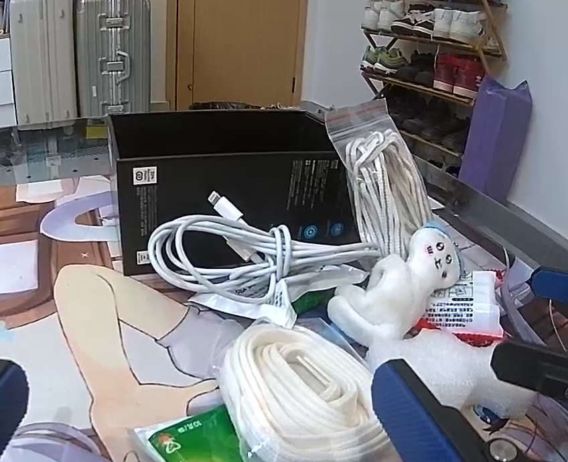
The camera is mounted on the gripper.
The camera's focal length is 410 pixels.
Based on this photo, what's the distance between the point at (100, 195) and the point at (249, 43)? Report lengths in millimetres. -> I get 2398 millimetres.
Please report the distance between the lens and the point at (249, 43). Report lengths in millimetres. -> Looks like 2429 millimetres.
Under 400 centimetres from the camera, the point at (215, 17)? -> Yes
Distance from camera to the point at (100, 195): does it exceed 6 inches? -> Yes
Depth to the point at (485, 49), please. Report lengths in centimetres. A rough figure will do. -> It's 136 centimetres away.
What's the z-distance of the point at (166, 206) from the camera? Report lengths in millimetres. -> Depth: 222 millimetres.
